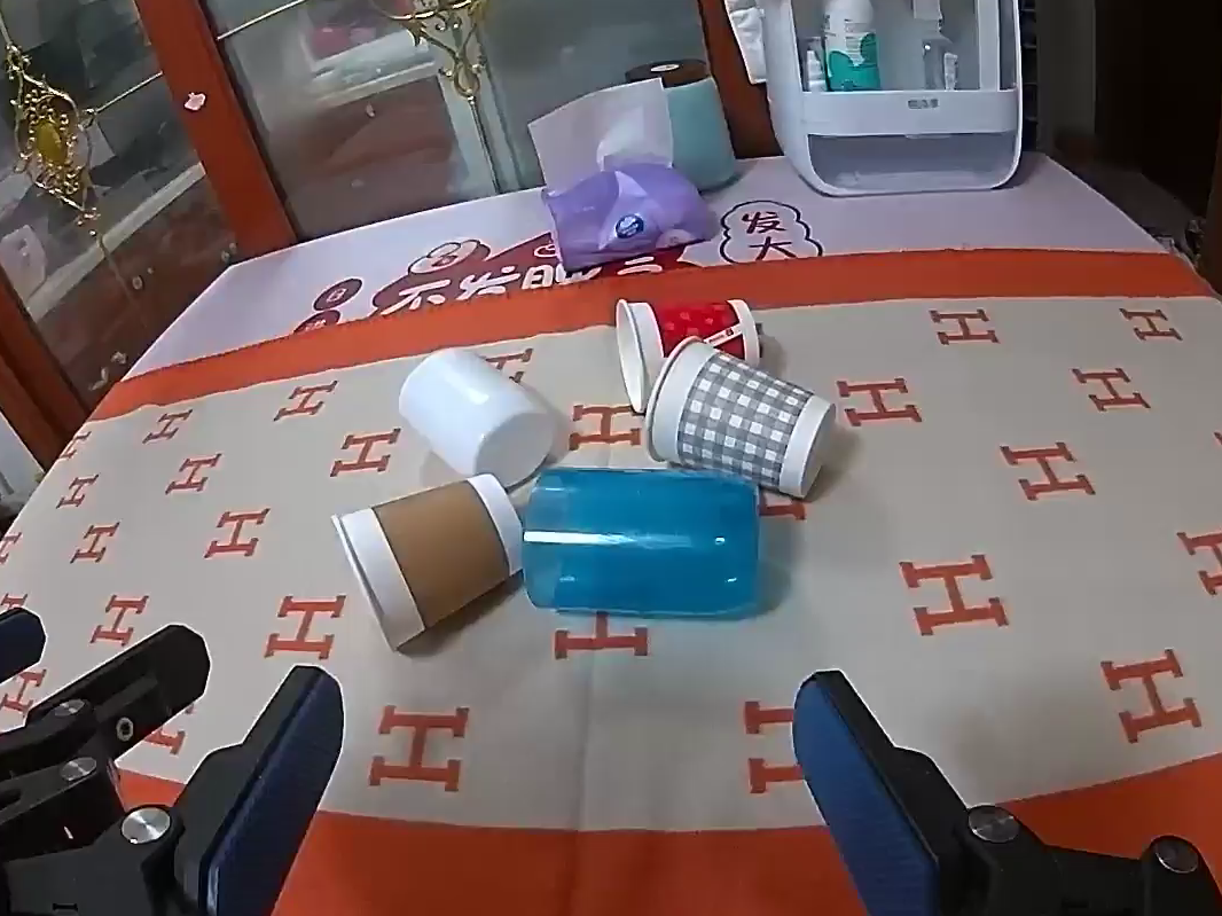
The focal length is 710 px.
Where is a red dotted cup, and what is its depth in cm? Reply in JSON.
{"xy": [683, 328], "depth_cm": 41.3}
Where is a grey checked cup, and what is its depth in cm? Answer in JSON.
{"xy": [741, 419], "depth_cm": 35.0}
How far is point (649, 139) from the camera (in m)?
0.585
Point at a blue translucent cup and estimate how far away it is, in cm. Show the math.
Pixel: (641, 556)
Edges: (522, 543), (760, 543)
Apparent size = 760 - 522 = 238 px
True size ≈ 10.7 cm
Distance = focal length × true size / apparent size = 710 × 10.7 / 238 = 31.9 cm
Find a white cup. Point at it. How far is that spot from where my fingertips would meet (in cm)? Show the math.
Where the fingertips would meet: pixel (573, 698), depth ≈ 12.9 cm
White cup: pixel (477, 410), depth ≈ 41.0 cm
Ahead = object depth - fingertip depth = 41.0 - 12.9 = 28.1 cm
Right of the fingertips ≈ -5.4 cm
Down from the fingertips ≈ -9.2 cm
Straight-line distance = √(ahead² + right² + down²) = √(28.1² + (-5.4)² + (-9.2)²) = 30.1 cm
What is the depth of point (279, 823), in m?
0.088
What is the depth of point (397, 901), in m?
0.266
